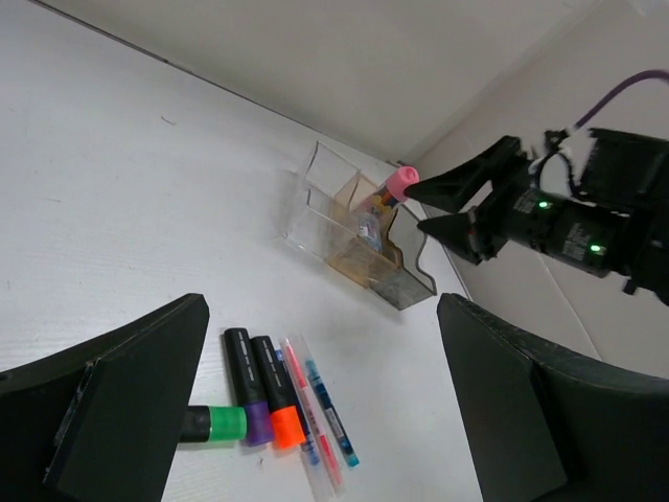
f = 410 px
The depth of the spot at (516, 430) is 0.088 m.
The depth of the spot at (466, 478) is 0.504 m.
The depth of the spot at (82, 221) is 0.343 m.
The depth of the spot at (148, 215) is 0.393 m.
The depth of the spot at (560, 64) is 0.787 m.
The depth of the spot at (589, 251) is 0.344 m.
